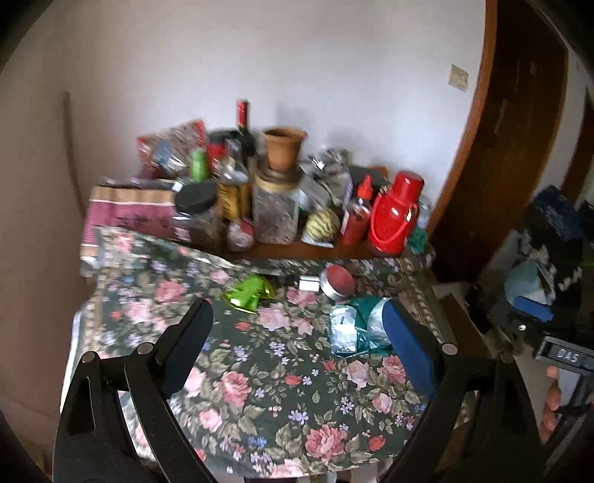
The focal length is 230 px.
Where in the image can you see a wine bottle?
(243, 130)

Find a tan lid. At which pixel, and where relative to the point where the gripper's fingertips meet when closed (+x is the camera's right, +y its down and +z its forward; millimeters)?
(276, 185), offset (-38, -137, 295)

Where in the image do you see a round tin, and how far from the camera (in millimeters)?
[337, 282], 407 millimeters

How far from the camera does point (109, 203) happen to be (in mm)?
409

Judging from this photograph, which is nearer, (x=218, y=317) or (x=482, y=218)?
(x=218, y=317)

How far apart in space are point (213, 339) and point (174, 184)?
37.0 centimetres

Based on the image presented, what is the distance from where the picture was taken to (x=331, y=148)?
686 mm

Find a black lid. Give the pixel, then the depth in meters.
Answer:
[195, 197], 0.382 meters

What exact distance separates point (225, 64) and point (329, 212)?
50.9 centimetres

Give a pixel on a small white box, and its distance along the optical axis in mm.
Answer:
(309,284), 414 mm

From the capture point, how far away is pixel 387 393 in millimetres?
280

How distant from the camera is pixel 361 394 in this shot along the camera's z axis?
0.28m

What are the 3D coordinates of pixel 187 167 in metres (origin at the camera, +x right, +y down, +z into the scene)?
(-0.335, -0.218, 0.614)

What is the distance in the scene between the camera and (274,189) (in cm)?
42.9

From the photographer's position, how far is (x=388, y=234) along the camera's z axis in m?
0.47

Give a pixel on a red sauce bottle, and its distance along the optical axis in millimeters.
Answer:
[358, 215], 492 millimeters

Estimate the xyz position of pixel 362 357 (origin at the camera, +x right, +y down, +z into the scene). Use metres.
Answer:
(0.108, 0.196, 0.330)

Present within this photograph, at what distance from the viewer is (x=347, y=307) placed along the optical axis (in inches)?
14.24

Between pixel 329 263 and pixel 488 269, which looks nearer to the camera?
pixel 329 263

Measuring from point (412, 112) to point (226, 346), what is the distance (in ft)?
2.69

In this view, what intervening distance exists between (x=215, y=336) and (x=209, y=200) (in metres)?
0.23

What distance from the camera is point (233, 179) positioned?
19.05 inches

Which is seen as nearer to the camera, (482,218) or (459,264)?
(482,218)
